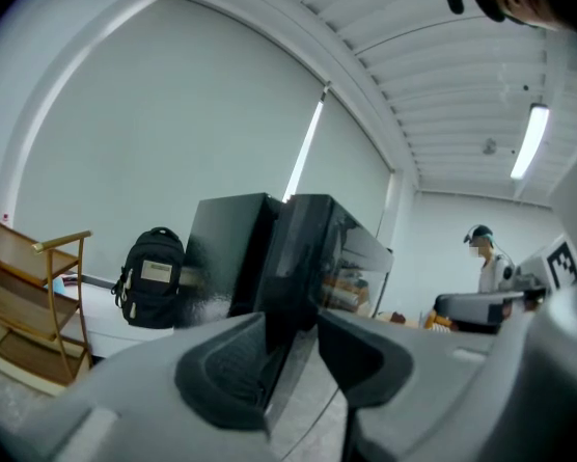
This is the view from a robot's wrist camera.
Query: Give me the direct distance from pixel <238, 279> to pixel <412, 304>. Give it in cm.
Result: Approx. 322.4 cm.
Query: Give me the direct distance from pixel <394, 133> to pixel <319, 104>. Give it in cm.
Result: Approx. 110.4 cm.
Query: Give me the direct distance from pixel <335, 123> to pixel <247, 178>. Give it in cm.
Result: Approx. 102.3 cm.
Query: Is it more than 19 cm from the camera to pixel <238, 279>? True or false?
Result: False.
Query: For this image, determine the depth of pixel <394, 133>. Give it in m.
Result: Approx. 1.529 m.
